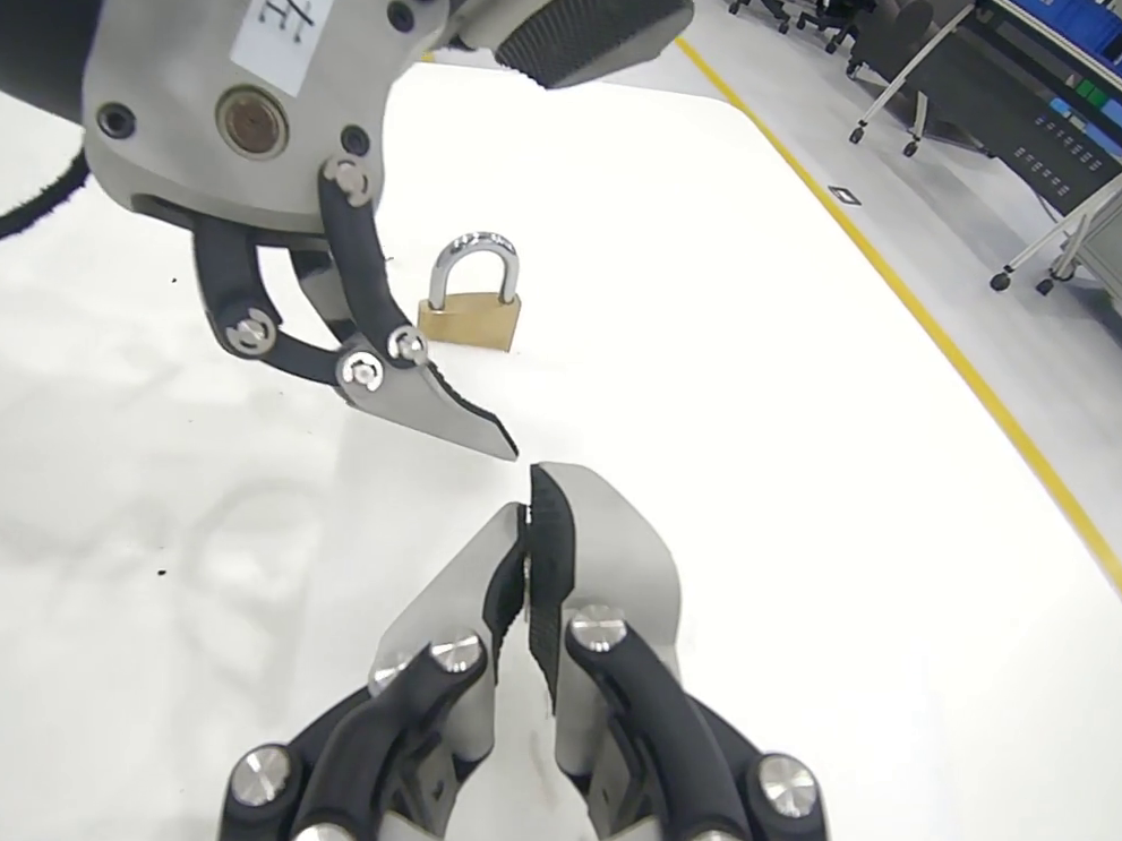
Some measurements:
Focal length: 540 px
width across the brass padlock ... 3.8 cm
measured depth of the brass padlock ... 23.6 cm
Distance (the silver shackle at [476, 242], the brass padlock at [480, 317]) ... 3.4 cm
